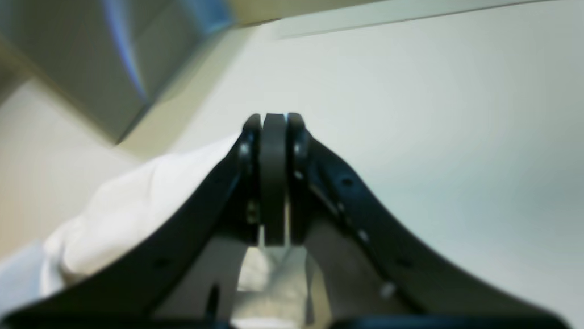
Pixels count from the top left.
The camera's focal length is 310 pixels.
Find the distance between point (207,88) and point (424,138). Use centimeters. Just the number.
39.2
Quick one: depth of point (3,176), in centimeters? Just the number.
68.7
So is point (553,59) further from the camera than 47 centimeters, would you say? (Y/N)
N
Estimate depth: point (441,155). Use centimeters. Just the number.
32.8
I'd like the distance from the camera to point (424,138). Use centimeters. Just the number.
34.7
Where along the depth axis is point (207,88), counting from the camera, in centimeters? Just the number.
56.8
